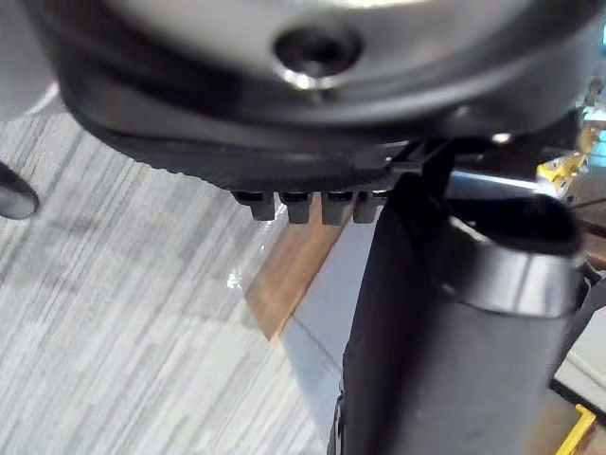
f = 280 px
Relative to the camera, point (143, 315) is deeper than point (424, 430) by 65.9 cm.
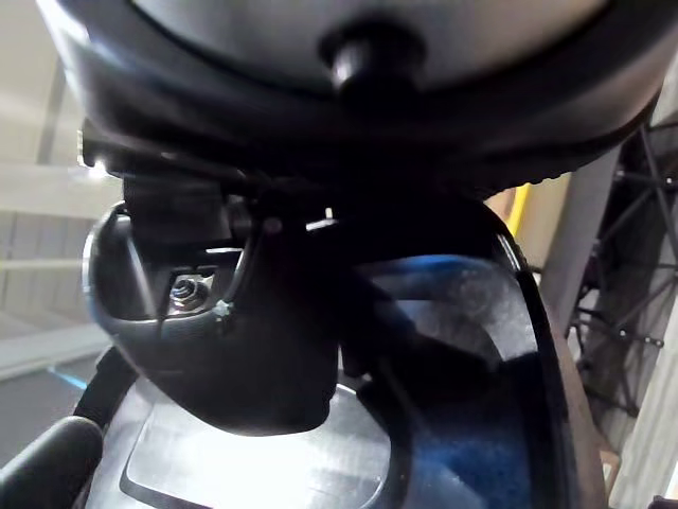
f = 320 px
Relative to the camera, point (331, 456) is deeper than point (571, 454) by 2.7 cm.
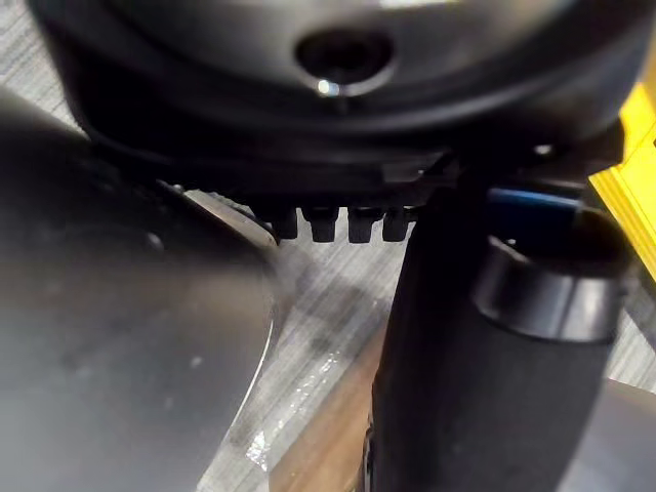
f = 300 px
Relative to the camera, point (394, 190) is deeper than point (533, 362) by 2.5 cm.
